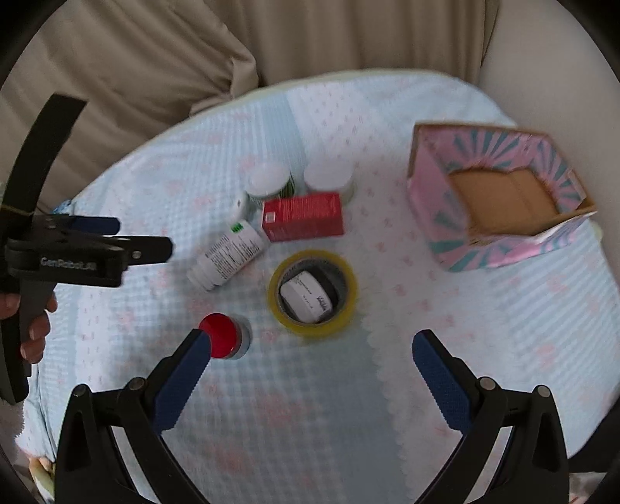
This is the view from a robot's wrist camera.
range to the yellow tape roll at pixel (x=349, y=295): 9.3 inches
the point at (x=364, y=396) distance from viewpoint: 8.5 inches
estimated depth of the point at (x=358, y=304): 10.4 inches
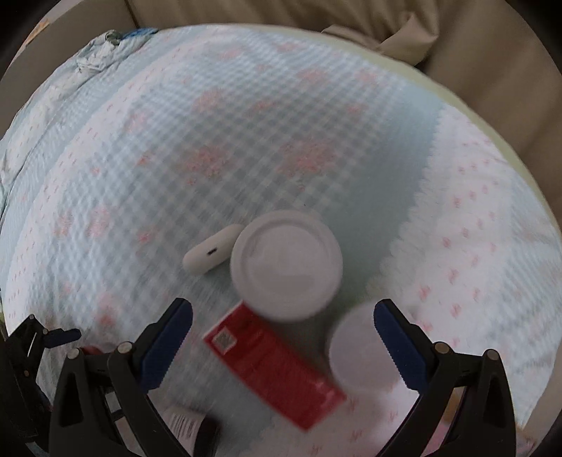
range to the point at (x=342, y=413): 5.2 inches
the white-lidded jar at pixel (x=286, y=271) distance from viewpoint: 4.9 inches
estimated depth of the point at (x=450, y=298): 6.0 inches
